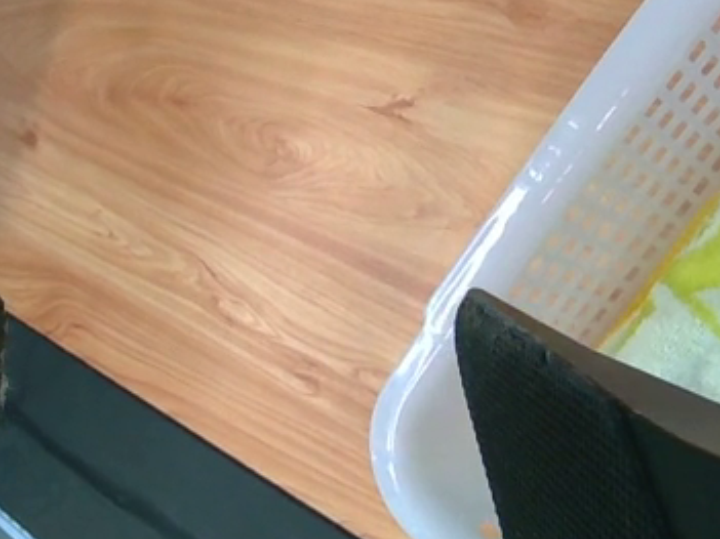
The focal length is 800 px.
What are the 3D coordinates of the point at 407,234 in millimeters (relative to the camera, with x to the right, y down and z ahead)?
(22, -17, 390)

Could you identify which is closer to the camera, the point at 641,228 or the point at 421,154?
the point at 641,228

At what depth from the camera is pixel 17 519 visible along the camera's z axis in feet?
1.632

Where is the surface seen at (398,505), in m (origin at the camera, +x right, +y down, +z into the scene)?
(0.012, 0.078, 0.276)

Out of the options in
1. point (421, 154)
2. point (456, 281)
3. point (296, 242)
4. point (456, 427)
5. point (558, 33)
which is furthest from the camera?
point (296, 242)

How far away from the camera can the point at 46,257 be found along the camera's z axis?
1.627 ft

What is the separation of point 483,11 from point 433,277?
0.415 feet

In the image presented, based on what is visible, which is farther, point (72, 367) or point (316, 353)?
point (72, 367)

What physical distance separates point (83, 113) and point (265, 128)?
0.140 metres

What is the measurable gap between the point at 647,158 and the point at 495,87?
0.365ft

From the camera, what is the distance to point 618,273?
12.65 inches

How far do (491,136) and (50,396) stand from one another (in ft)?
1.031

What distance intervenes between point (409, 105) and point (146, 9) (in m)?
0.185

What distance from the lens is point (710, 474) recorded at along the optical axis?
7.8cm

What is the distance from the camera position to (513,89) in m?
0.368

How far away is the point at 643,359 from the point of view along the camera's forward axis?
0.290m

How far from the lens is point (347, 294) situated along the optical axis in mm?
404

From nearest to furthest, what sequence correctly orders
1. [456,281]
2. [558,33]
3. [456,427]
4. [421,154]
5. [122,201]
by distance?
[456,281], [456,427], [558,33], [421,154], [122,201]

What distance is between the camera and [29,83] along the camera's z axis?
50.4 centimetres

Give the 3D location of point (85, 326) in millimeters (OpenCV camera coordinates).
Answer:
(-171, 36, 481)

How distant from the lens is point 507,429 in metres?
0.131

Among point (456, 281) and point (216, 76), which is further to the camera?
point (216, 76)

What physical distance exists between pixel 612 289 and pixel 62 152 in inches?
13.44
